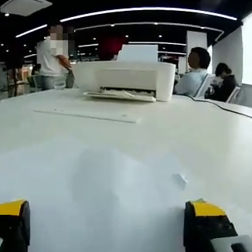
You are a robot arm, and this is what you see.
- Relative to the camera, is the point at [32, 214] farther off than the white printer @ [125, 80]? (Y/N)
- N
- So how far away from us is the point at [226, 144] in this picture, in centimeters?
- 24.8 centimetres
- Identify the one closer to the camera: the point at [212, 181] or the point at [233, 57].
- the point at [212, 181]
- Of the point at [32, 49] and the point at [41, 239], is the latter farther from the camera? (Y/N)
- N
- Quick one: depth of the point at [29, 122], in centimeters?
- 32.4 centimetres
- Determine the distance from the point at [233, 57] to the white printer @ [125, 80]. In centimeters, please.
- 472.5 centimetres
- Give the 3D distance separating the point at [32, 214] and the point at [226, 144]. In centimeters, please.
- 29.4 centimetres
